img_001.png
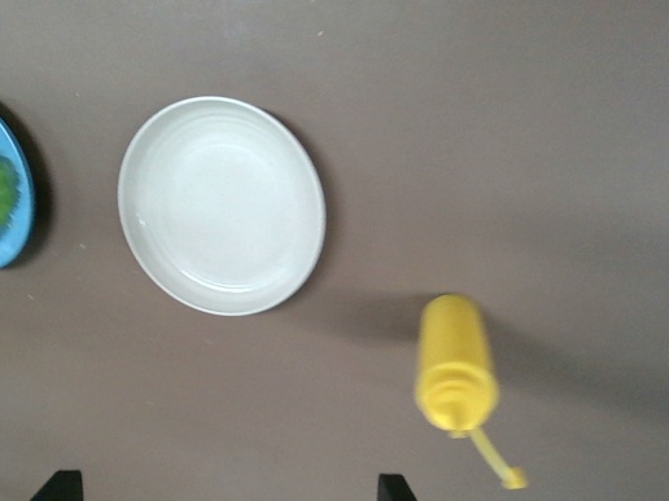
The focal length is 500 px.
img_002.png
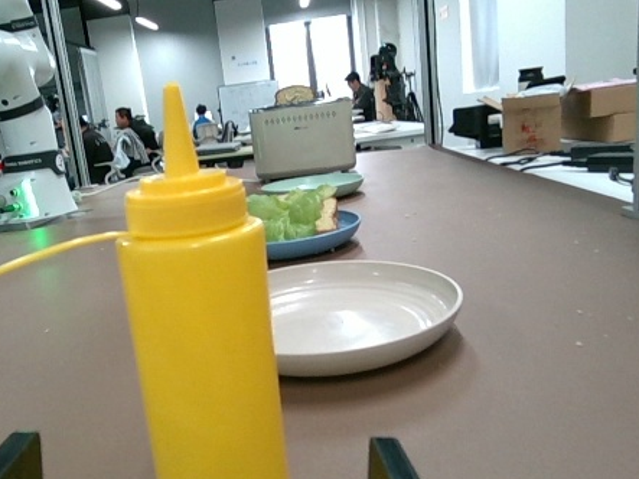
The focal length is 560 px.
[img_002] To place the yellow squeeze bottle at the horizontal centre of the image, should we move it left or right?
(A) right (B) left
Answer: A
